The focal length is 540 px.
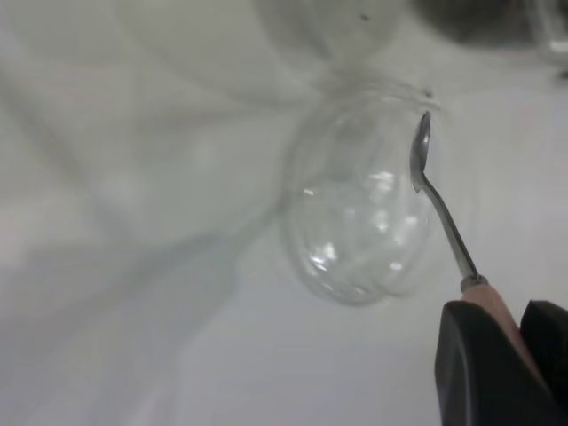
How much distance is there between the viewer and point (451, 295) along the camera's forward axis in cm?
28.9

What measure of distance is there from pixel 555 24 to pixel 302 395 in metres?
0.276

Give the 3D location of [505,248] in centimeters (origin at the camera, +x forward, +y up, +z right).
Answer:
(32.9, -1.7, 12.9)

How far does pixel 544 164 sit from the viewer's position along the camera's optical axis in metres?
0.357

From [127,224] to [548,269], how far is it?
330mm

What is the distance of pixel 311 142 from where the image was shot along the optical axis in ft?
0.643

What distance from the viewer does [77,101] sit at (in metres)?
0.137

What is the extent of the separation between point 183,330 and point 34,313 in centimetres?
4.6

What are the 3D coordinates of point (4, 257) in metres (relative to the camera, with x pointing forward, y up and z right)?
(0.130, -0.009, -0.067)

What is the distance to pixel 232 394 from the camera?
187mm

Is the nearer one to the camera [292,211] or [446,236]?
[292,211]

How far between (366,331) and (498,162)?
0.136 meters

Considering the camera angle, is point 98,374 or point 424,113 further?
point 424,113

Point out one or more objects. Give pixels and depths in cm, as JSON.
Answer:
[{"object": "cup lid", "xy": [359, 208], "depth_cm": 22.1}]

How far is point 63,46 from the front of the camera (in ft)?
0.436

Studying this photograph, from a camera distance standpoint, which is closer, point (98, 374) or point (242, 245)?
point (98, 374)

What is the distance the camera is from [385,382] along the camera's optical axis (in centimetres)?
25.4

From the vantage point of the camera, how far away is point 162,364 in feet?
0.543
